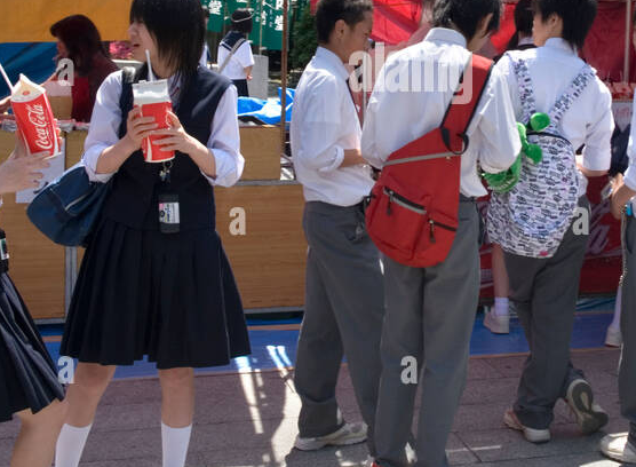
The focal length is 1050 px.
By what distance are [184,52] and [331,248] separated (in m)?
1.12

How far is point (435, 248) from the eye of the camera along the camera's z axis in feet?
11.8

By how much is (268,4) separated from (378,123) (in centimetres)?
705

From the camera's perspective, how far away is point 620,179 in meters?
4.15

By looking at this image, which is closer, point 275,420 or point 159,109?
point 159,109

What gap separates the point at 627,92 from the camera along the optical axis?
7441 mm

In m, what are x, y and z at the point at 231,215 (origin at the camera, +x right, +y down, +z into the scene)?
(-0.50, -0.11, 6.20)

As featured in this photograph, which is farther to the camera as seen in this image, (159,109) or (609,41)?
(609,41)

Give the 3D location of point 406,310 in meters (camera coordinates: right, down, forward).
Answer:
(0.32, 0.27, 3.77)

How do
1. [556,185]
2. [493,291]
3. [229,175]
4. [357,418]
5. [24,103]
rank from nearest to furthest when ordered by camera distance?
[24,103], [229,175], [556,185], [357,418], [493,291]

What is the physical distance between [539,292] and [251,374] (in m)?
1.78

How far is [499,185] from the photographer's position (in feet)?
12.5

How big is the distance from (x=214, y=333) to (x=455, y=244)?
871mm

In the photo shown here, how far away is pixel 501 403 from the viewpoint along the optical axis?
5033mm

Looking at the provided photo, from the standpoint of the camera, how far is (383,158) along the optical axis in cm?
377

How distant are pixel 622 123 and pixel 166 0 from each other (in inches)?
148

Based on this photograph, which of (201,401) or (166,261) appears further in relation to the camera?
(201,401)

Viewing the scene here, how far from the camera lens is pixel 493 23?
3854mm

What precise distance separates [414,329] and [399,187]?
529 millimetres

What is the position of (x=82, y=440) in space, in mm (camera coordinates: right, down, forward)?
(-759, 665, 3594)

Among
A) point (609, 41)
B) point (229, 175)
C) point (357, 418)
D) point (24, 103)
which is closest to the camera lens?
point (24, 103)

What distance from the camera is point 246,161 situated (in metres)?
6.17

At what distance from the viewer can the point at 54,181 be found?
3461 mm
